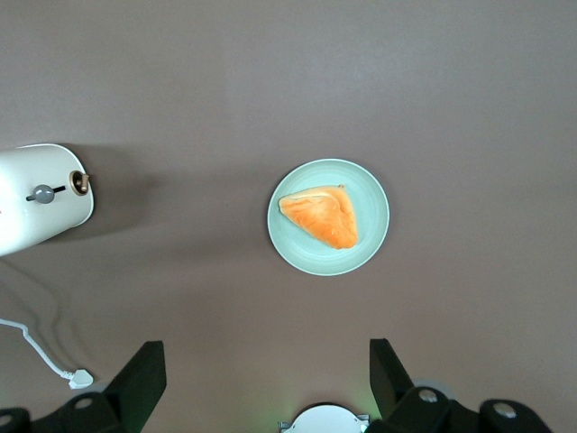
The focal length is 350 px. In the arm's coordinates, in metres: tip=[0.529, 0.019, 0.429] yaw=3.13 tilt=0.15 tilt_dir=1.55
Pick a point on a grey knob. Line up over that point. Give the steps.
Grey knob: at (42, 192)
Where the gripper would land: (287, 179)
Error right in the image ≈ -0.301 m
Error up in the image ≈ 0.013 m, ignoring height (the point only appears below the landing spot because of the viewpoint)
Image right, in the arm's axes = (cos(yaw), sin(yaw)) = (cos(3.13), sin(3.13)) = (-1.000, 0.012)
Image up, in the arm's axes = (-sin(yaw), cos(yaw)) = (-0.012, -1.000)
Move = error right × image right + error up × image up = -0.301 × (-1.000, 0.012) + 0.013 × (-0.012, -1.000) = (0.301, -0.017) m
Target = tip + move = (0.529, 0.019) + (0.301, -0.017) = (0.830, 0.002) m
Length of the move = √(0.301² + (-0.017)²) = 0.301 m
Lined up before the move (within 0.02 m)? 0.301 ≥ 0.02, so no
